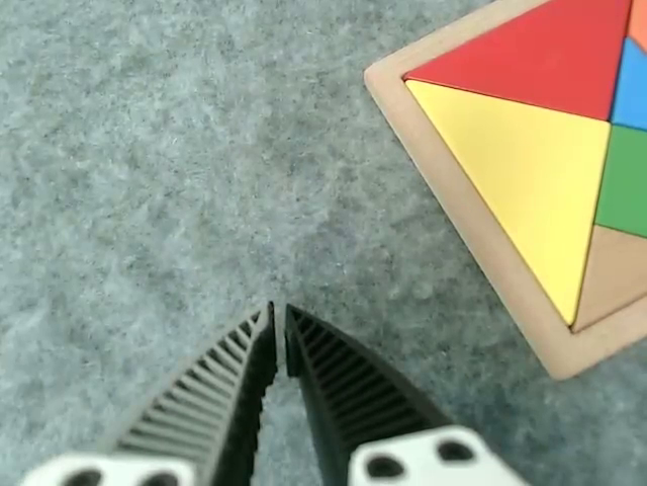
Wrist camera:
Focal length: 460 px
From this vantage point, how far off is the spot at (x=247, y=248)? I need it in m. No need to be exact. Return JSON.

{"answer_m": 0.15}

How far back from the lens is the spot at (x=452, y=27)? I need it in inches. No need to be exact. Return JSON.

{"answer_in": 6}

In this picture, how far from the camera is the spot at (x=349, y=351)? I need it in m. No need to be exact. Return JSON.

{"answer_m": 0.10}

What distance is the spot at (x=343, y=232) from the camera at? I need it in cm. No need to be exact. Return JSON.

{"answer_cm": 15}

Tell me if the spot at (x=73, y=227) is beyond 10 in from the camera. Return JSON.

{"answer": false}

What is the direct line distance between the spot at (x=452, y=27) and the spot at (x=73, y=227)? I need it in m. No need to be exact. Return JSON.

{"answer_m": 0.15}

